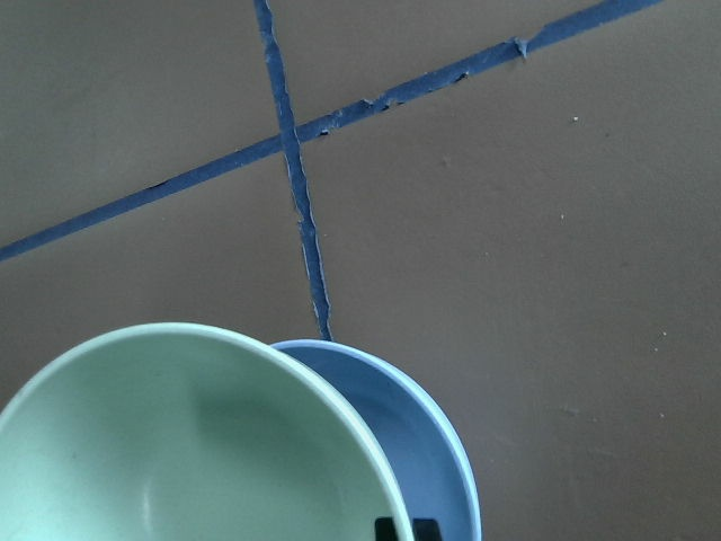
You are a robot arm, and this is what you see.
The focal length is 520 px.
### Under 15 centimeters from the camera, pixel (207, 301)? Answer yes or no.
No.

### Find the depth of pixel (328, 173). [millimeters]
279 millimeters.

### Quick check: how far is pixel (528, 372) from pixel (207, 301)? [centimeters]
18.2 centimeters.

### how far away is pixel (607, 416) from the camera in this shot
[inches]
8.7 inches.

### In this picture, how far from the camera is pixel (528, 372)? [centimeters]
23.4 centimeters.

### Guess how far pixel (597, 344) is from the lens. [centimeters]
22.3 centimeters.

